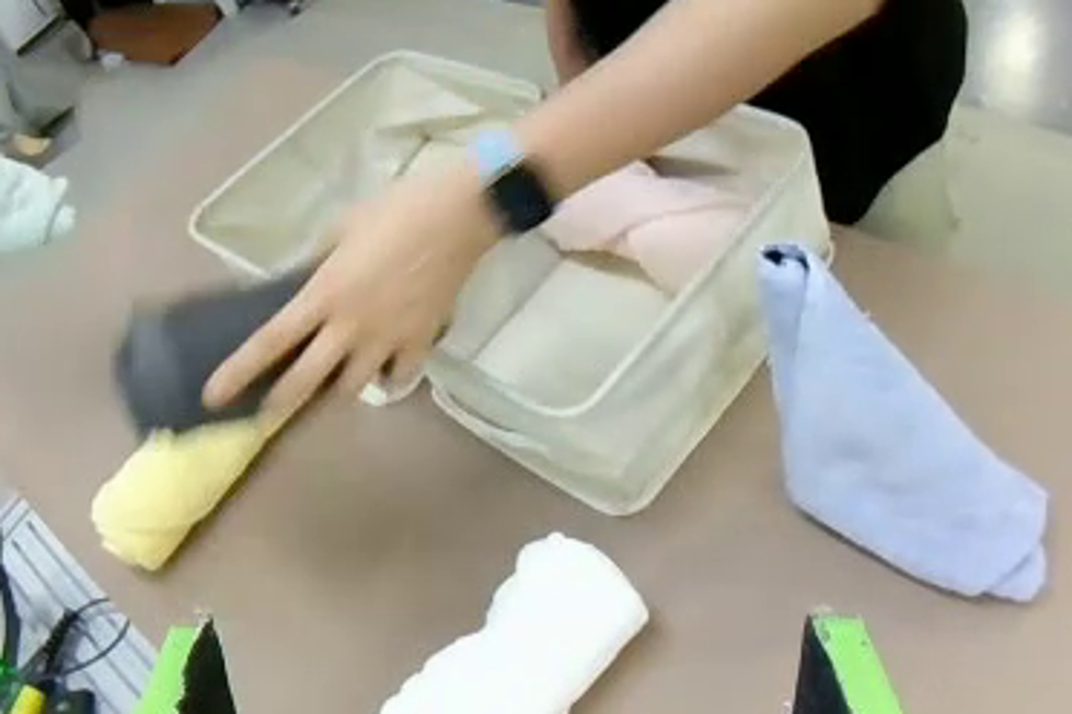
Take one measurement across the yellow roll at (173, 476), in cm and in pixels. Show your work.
True span ~ 7.6 cm
Endpoints: (142, 448), (210, 510)
Span in the image = sqrt((210 - 142)**2 + (510 - 448)**2) = 92 px
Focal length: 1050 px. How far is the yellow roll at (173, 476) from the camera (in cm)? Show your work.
Depth = focal length * true span / span in the image = 1050 * 7.6 / 92 = 86.7 cm
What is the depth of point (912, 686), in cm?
58.9
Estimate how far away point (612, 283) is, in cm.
85.9
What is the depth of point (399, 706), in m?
0.624
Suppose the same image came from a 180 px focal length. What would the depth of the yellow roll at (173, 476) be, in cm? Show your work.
Depth = focal length * true span / span in the image = 180 * 7.6 / 92 = 14.9 cm
